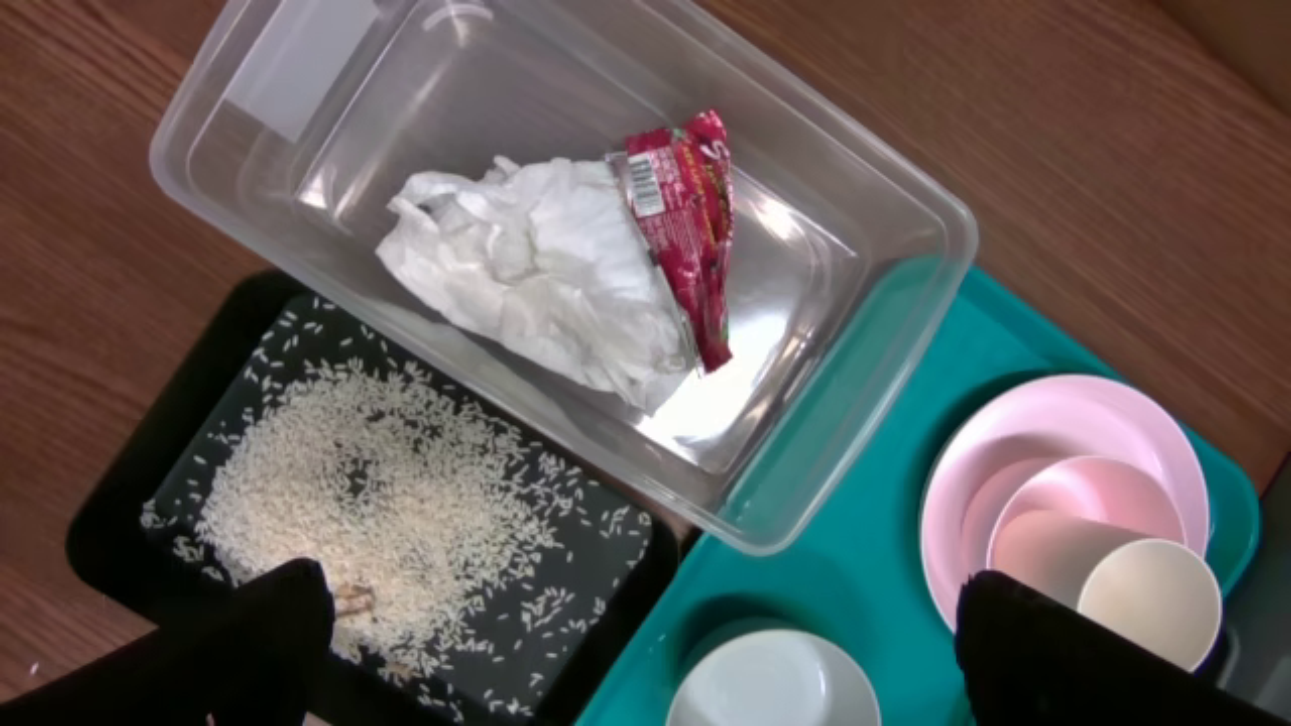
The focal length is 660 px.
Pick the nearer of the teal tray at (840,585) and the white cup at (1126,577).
white cup
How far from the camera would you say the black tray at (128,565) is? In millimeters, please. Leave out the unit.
356
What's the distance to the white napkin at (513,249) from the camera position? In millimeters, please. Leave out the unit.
339
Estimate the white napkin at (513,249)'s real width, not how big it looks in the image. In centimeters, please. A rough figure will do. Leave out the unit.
15
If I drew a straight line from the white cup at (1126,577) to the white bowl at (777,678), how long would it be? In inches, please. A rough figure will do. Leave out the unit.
8
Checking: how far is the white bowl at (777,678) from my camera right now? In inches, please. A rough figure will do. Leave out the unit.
16
